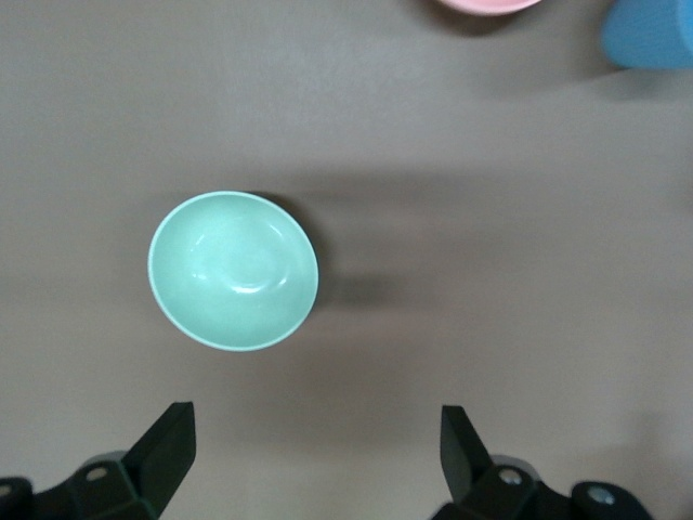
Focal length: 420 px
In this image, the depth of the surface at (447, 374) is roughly 422 millimeters.
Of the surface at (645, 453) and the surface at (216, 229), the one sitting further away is the surface at (645, 453).
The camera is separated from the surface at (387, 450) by 453 millimeters.
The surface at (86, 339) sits 413 millimeters from the camera.
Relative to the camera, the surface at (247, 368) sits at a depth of 424 millimeters.
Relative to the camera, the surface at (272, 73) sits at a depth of 334 millimeters.
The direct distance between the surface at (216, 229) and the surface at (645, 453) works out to 507 millimeters.
